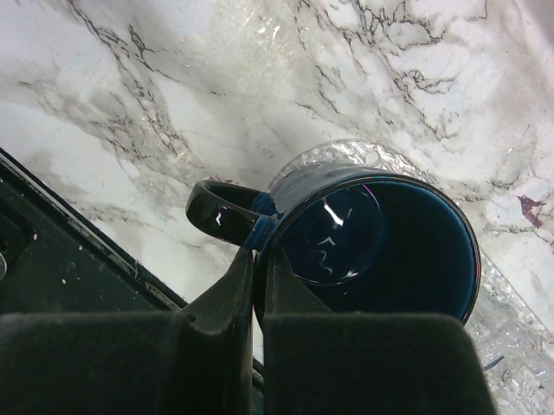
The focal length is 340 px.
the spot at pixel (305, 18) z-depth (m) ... 0.184
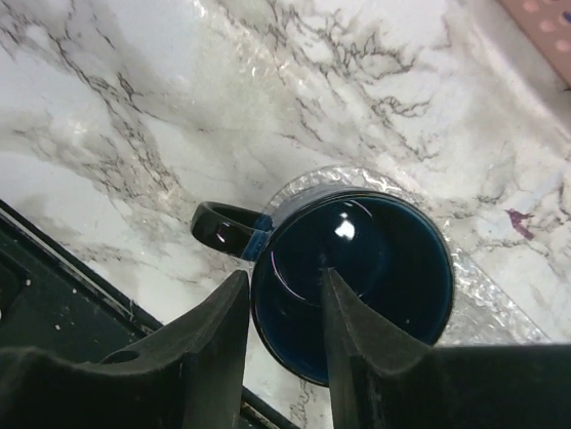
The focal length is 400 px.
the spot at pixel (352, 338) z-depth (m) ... 0.082
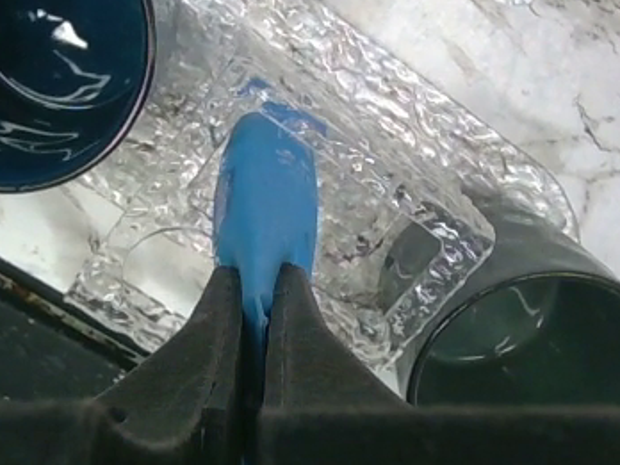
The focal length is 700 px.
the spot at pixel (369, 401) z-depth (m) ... 0.080
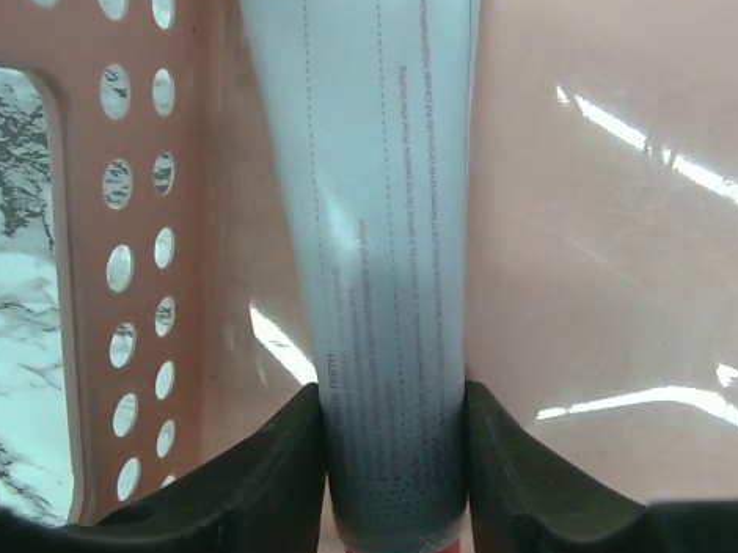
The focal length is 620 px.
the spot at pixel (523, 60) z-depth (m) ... 0.126
